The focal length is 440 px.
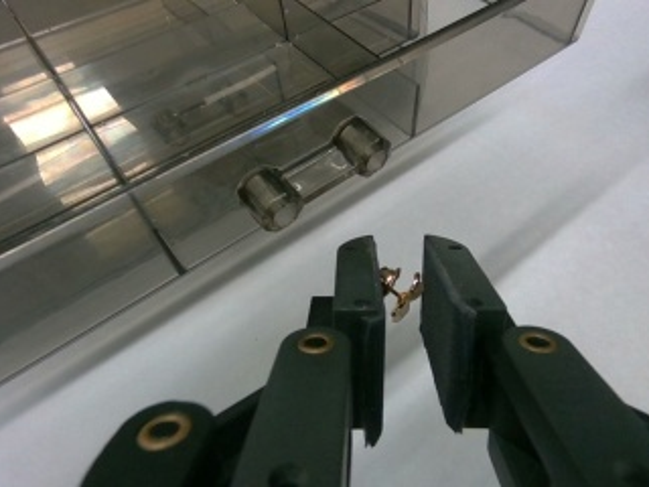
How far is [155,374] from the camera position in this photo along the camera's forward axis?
0.163m

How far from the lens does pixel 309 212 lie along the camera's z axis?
0.665ft

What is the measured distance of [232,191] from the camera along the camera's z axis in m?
0.096

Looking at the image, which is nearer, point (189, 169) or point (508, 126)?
point (189, 169)

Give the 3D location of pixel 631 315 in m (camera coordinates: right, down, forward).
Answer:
(0.114, 0.027, 0.152)

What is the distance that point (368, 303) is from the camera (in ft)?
0.252

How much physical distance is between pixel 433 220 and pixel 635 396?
0.099 metres

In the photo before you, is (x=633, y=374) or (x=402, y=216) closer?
(x=633, y=374)

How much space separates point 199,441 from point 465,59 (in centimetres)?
10.7

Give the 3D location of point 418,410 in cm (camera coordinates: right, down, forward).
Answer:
(3.1, 5.5, 14.3)

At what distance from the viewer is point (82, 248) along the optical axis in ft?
0.274

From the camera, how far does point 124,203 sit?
0.082 metres

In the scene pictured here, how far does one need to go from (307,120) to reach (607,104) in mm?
210

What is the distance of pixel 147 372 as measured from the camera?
0.539ft

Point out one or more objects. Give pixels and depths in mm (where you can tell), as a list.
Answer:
- drawer handle (313, 171): 99 mm
- small gold earring (400, 297)

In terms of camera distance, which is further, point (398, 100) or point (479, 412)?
point (398, 100)

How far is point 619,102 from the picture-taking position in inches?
8.88

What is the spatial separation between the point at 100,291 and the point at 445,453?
108mm
